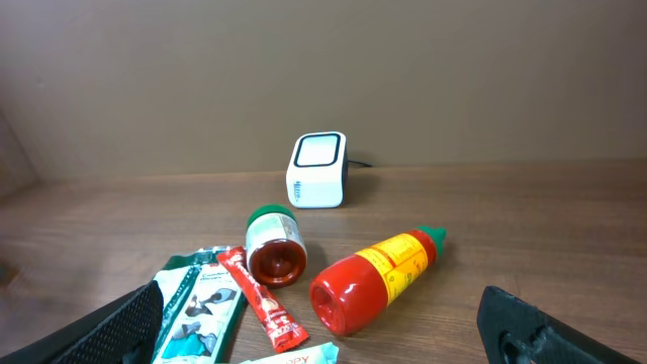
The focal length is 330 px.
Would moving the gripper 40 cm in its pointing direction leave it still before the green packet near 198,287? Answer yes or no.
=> No
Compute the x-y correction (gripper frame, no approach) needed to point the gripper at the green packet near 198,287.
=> Left 13.8 cm, down 19.0 cm
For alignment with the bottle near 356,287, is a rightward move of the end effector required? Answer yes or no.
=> Yes
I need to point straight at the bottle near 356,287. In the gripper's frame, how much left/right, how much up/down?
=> Right 2.9 cm, down 12.5 cm
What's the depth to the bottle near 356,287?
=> 27.6 cm
